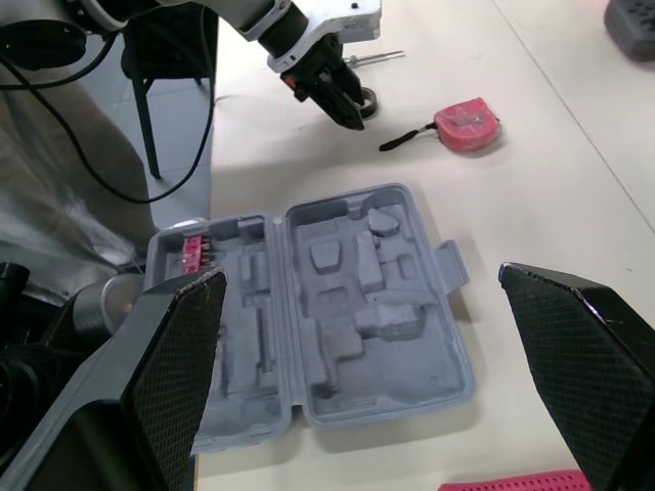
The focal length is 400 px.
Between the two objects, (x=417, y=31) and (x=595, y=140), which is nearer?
(x=595, y=140)

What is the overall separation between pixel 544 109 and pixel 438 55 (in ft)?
0.49

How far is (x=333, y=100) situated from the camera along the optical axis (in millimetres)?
401

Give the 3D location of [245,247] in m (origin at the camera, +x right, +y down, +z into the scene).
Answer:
(-0.078, 0.003, 0.377)

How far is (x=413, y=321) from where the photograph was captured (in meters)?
0.30

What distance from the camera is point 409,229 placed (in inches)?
13.87

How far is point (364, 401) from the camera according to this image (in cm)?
28.4

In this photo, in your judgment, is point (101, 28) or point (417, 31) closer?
point (101, 28)

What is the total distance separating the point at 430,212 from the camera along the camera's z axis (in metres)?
0.37

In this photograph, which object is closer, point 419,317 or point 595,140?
point 419,317

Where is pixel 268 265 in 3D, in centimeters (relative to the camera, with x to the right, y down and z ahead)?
(-5.2, 1.9, 35.0)

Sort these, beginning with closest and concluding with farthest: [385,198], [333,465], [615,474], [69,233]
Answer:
[615,474], [333,465], [385,198], [69,233]

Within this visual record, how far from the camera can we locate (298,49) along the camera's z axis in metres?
0.36

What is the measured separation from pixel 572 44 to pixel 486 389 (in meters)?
0.43

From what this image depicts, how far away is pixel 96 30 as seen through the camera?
321mm

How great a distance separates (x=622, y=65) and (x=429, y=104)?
0.22 meters

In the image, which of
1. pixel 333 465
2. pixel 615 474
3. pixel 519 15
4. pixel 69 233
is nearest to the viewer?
pixel 615 474

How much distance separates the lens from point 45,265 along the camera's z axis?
78.4cm

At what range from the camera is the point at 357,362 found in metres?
0.30

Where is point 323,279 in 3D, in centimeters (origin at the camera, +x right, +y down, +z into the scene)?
(-0.4, 3.1, 34.4)

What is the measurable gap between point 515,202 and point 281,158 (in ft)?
0.79

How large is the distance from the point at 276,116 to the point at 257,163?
2.96 inches

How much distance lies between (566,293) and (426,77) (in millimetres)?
458
